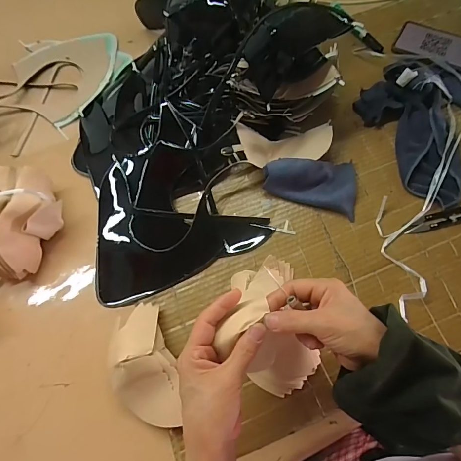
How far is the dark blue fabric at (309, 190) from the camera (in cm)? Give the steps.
Edge pixels: (262, 185), (356, 192)
Physical size ≈ 14.2 cm
Size in the image = √((356 - 262)² + (192 - 185)²) = 94 px
Focal length ≈ 330 px
Depth = focal length · physical size / size in the image = 330 · 14.2 / 94 = 49.9 cm
